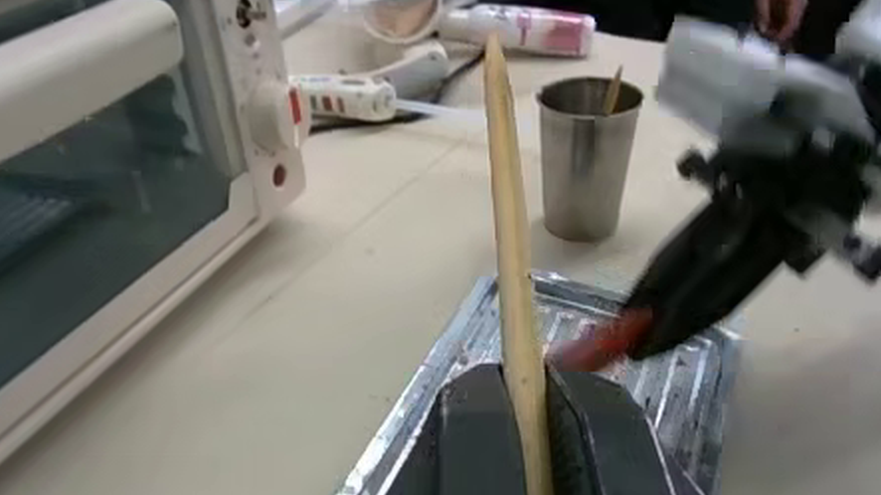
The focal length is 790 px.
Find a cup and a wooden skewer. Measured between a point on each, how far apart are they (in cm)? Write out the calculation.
Cup: at (583, 142), depth ~ 44.1 cm
Wooden skewer: at (522, 350), depth ~ 9.5 cm
Offset in the image plane ~ 12.9 cm
Depth offset = 44.1 - 9.5 = 34.6 cm
Total distance = sqrt(offset in the image plane**2 + depth offset**2) = sqrt(12.9**2 + 34.6**2) = 36.9 cm
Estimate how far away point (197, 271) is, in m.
0.42
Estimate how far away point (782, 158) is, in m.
0.28
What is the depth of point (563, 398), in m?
0.08
